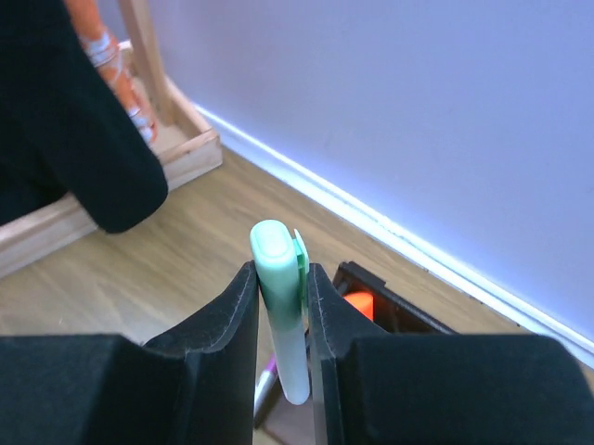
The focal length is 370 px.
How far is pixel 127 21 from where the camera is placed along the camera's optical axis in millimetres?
390

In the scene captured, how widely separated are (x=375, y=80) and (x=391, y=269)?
21.3cm

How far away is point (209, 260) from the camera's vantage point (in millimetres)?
417

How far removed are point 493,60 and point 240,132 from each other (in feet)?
1.130

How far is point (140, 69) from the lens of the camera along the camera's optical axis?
0.448m

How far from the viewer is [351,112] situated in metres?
0.399

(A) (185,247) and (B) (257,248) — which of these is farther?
(A) (185,247)

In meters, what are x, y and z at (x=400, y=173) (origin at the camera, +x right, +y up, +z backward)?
(0.115, 0.058, -0.417)

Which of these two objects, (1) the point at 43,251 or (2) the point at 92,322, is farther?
(1) the point at 43,251

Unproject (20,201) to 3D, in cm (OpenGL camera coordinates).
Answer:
(-28.6, 2.3, -36.9)

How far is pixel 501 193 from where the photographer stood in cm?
35.8

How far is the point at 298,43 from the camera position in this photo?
37.8 centimetres

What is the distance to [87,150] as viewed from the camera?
254 mm

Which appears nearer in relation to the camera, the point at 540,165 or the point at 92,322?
the point at 540,165

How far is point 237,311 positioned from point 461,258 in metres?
0.416

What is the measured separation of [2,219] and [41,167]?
0.352ft

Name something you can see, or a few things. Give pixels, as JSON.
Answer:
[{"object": "green highlighter", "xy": [286, 344]}]

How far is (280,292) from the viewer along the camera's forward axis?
0.110 m
